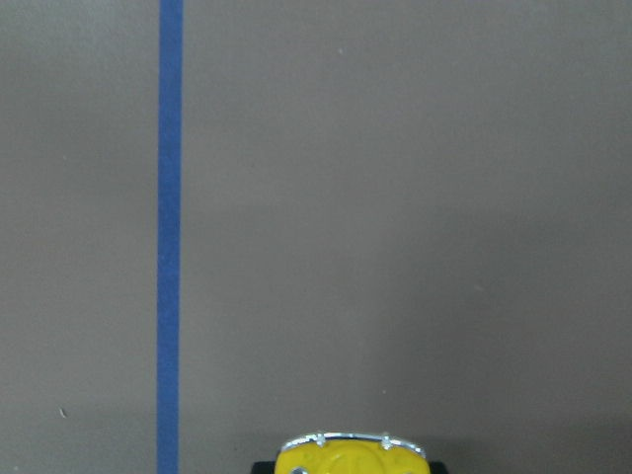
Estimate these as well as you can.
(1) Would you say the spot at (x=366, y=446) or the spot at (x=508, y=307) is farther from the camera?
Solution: spot at (x=508, y=307)
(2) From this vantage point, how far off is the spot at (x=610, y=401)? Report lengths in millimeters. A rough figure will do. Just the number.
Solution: 212
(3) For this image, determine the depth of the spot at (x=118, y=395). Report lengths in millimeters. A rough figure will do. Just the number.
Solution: 216
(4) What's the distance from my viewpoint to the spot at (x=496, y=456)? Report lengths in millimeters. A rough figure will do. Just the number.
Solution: 216
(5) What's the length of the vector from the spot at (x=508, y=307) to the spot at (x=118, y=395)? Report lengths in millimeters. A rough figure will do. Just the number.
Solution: 186
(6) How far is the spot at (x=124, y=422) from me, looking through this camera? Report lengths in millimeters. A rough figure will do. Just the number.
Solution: 218
